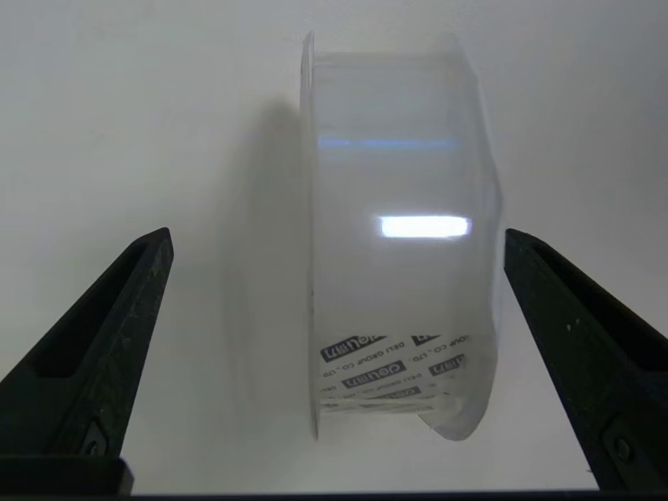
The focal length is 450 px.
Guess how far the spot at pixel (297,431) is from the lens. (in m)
Roughly 0.231 metres.

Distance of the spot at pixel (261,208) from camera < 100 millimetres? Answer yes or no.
No

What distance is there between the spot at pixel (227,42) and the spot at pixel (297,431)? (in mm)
It's about 185 millimetres.

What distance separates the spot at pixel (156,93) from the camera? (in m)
It's roughly 0.166 metres from the lens.

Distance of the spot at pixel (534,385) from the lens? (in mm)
About 228 millimetres from the camera.

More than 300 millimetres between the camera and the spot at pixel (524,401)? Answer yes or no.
No

